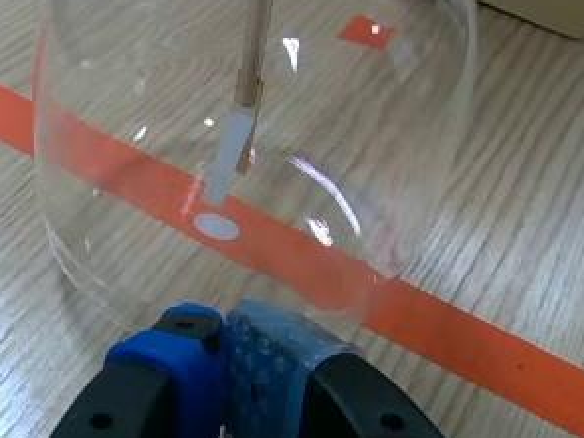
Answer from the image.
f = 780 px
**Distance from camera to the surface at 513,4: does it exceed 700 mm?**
no

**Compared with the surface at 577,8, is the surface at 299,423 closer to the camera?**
yes

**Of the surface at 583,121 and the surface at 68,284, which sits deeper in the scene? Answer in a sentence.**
My answer is the surface at 583,121.

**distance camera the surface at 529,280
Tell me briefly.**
About 221 mm.

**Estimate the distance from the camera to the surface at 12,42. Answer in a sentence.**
It's about 259 mm away.

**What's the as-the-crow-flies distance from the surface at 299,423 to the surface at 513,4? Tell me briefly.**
About 249 mm apart.

